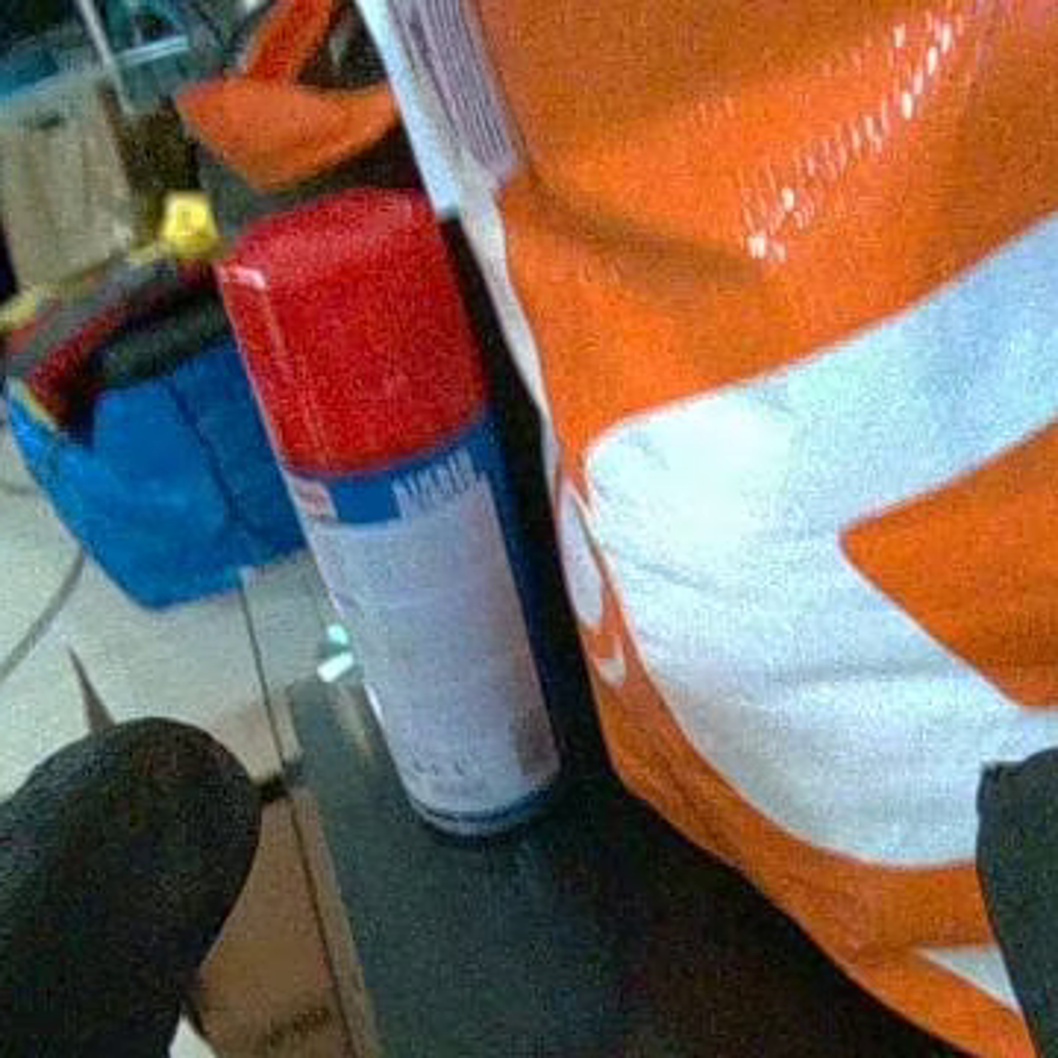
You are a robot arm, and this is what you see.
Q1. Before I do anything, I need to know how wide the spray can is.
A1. Approximately 5.7 cm.

